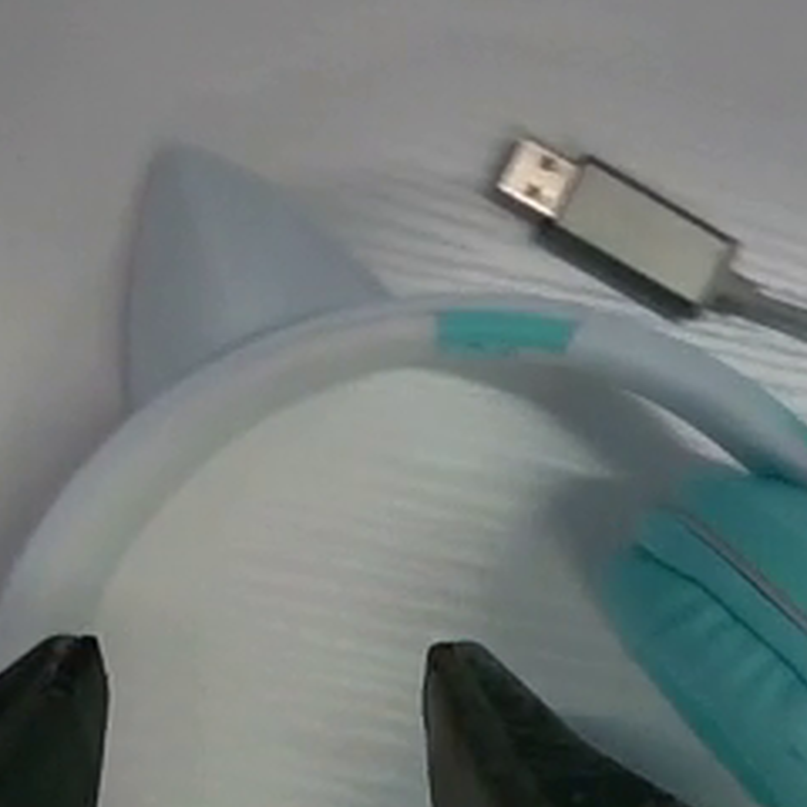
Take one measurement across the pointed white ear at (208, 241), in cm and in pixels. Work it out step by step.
Real size ≈ 3.7 cm
Endpoints: (167, 149), (251, 336)
Apparent size = √((251 − 167)² + (336 − 149)²) = 205 px
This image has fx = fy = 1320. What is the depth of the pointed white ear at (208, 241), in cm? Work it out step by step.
Distance from the camera = focal length × real size / apparent size = 1320 × 3.7 / 205 = 23.8 cm
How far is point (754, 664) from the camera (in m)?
0.194
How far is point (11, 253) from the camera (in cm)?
24.1
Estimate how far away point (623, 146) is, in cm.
25.0
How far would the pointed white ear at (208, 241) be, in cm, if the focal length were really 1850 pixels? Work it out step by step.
Distance from the camera = focal length × real size / apparent size = 1850 × 3.7 / 205 = 33.4 cm
